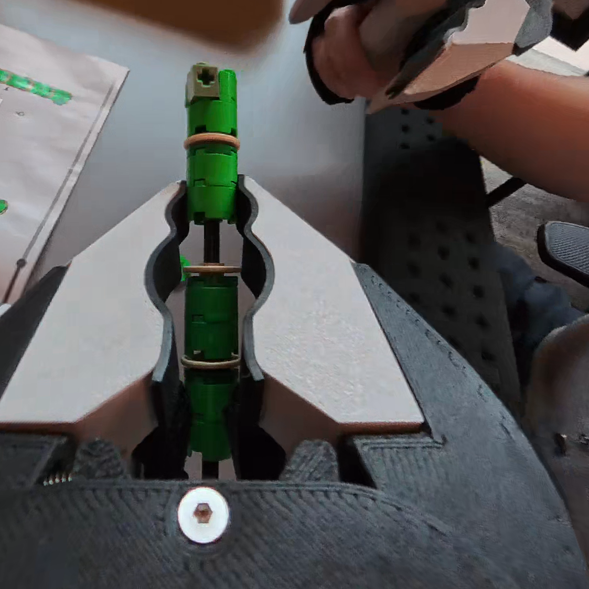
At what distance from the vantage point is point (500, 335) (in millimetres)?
300

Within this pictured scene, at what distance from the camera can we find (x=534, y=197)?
1.620 metres

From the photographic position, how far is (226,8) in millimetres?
345

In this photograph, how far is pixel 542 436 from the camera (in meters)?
0.390

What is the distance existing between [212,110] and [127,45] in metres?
0.243

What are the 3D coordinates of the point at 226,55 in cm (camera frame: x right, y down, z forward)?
(-5.9, -20.4, 32.3)

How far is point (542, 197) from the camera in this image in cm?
163.6

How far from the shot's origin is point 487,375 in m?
0.283

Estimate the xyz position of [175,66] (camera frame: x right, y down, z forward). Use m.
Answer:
(-0.095, -0.181, 0.296)

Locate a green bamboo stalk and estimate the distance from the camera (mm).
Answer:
[211,132], 116 mm

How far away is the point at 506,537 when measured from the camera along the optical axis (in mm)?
63

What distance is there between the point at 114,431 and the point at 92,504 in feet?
0.054

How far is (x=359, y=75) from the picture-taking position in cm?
22.1
